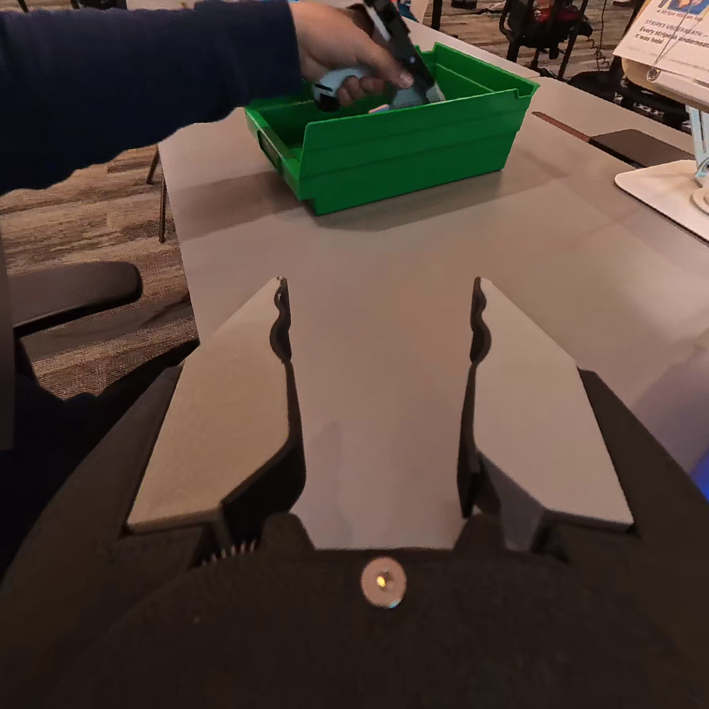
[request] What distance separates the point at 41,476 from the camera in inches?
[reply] Approx. 12.9 in
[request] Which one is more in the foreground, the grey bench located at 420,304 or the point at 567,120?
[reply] The grey bench located at 420,304
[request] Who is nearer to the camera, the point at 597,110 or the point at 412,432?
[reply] The point at 412,432
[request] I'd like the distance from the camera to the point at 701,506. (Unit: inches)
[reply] Approx. 2.4 in
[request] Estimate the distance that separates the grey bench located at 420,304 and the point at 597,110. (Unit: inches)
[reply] Approx. 23.5 in
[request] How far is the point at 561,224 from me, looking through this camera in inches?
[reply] Approx. 15.7 in
